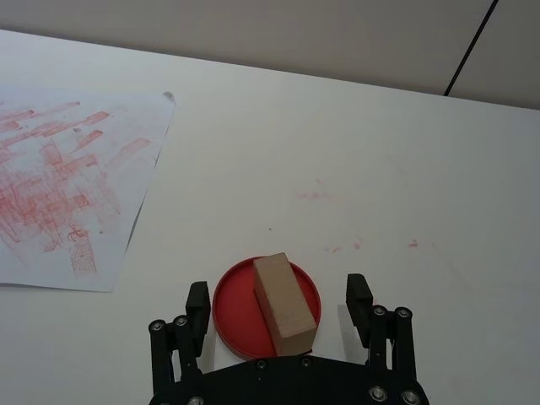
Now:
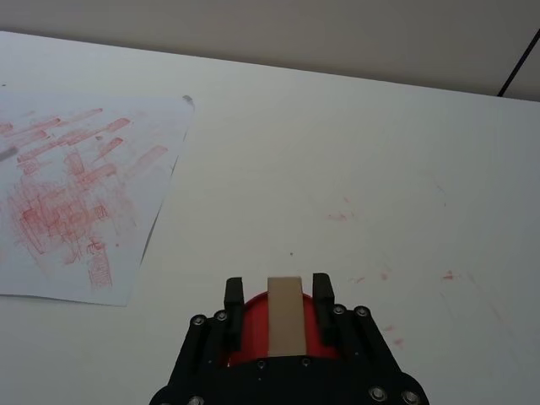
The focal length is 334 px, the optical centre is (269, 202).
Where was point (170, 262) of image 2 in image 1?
[157, 247]
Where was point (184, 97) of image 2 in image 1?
[164, 93]
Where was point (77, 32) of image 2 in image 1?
[48, 29]
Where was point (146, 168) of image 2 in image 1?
[128, 159]
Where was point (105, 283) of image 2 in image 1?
[89, 268]
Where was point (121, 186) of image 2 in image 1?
[102, 176]
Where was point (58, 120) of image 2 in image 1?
[32, 112]
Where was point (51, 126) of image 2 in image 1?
[23, 118]
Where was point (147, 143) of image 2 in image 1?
[127, 135]
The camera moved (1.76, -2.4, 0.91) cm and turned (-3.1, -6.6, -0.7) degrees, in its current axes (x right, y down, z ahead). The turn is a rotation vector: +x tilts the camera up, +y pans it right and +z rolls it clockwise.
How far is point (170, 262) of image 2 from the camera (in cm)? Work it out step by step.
Match in image 1: (157, 247)
Lens distortion: small
Without the rotation = (157, 247) rotated by (3.1, 6.6, 0.7) degrees = (198, 227)
Disparity in y = 227 - 262 = -35 px
Pixels from centre = 227 - 202 = 25 px
Depth = (focal length * move down - pixels from centre * move ahead) / disparity = (334 * (-2.4) - 25 * 0.91) / (-35) = (-801.6 - 22.75) / (-35) = -824.35 / (-35) = 23.6 cm
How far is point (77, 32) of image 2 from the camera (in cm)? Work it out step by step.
Match in image 1: (48, 29)
Lens distortion: small
Without the rotation = (48, 29) rotated by (3.1, 6.6, 0.7) degrees = (96, 15)
Disparity in x = 96 - 77 = 19 px
Pixels from centre = 96 - 269 = -173 px
Depth = (focal length * move right - pixels from centre * move ahead) / disparity = (334 * 1.76 - (-173) * 0.91) / 19 = (587.84 - (-157.43)) / 19 = 745.27 / 19 = 39.2 cm
